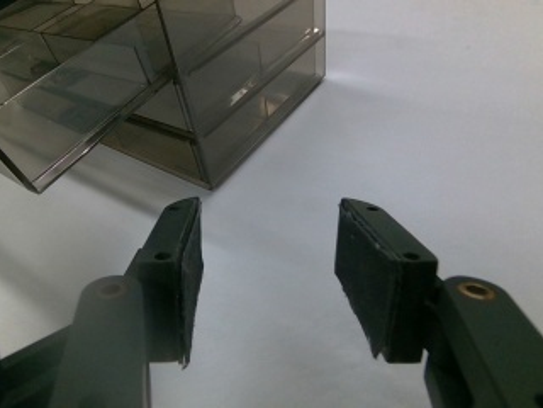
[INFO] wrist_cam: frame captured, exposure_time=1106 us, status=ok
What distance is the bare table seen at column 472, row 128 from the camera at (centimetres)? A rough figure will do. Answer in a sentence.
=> It's roughly 22 centimeters from the lens.
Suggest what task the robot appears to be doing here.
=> Possibly opening or closing a drawer
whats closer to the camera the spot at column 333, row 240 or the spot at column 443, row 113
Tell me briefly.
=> The spot at column 333, row 240, I think.
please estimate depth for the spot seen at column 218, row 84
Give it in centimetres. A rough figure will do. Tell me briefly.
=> About 18 centimeters.
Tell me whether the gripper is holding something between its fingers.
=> No, there is nothing between the gripper's fingers.
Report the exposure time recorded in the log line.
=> 1106 us
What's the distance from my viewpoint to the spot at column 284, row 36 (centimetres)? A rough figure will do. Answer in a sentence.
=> Its depth is about 22 centimeters.
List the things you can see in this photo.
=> Transparent drawer unit, black gripper fingers, white surface
